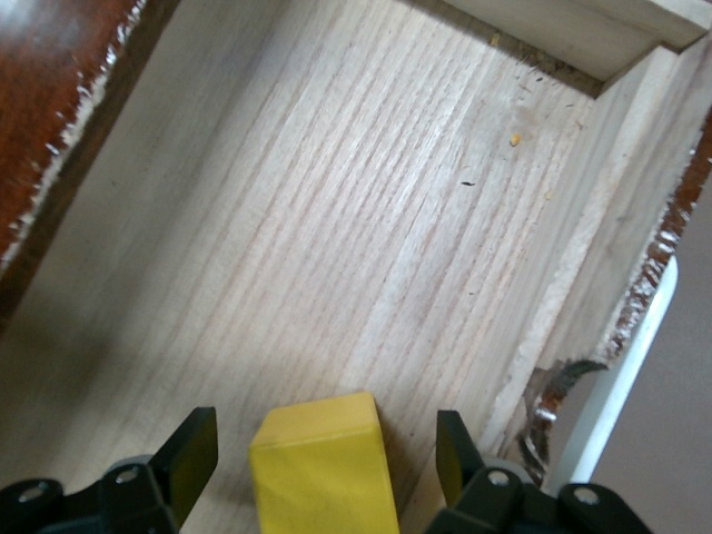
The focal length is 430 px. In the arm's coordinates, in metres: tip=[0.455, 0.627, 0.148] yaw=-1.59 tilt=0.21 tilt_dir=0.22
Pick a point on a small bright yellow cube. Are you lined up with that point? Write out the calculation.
Small bright yellow cube: pixel (323, 467)
Where the gripper would land: (332, 421)
Gap right in the image ≈ -0.003 m
Gap up in the image ≈ -0.016 m
Image right, in the arm's axes = (cos(yaw), sin(yaw)) = (cos(-1.59), sin(-1.59)) = (-0.019, -1.000)
Image up, in the arm's axes = (-sin(yaw), cos(yaw)) = (1.000, -0.019)
Move = gap right * image right + gap up * image up = -0.003 * (-0.019, -1.000) + (-0.016) * (1.000, -0.019) = (-0.016, 0.003) m
New position = tip + move = (0.455, 0.627) + (-0.016, 0.003) = (0.439, 0.630) m
Distance to move = sqrt((-0.016)^2 + 0.003^2) = 0.016 m
Lined up (within 0.02 m)? 0.016 < 0.02, so yes
